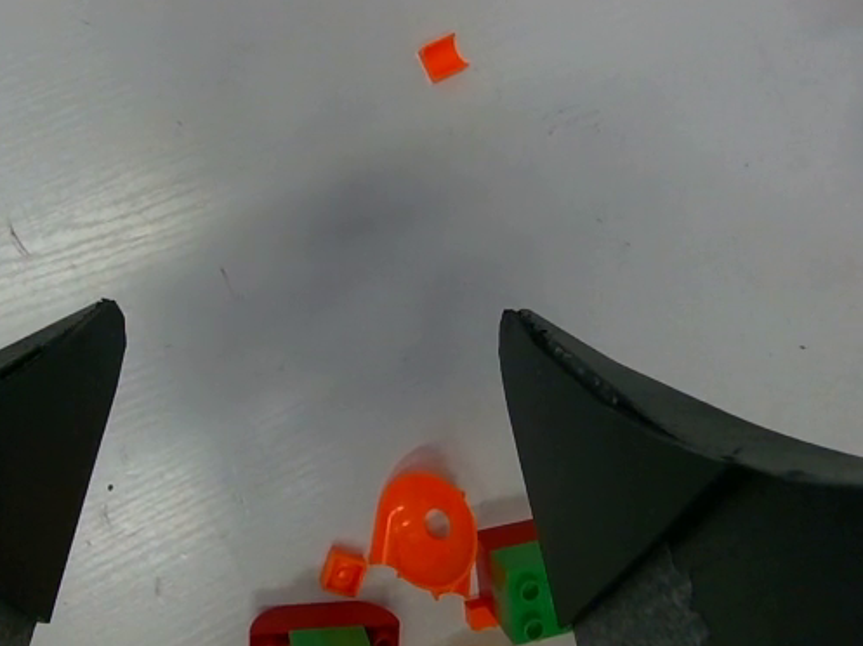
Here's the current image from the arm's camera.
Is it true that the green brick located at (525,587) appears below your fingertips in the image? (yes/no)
Yes
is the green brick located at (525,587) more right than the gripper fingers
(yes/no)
Yes
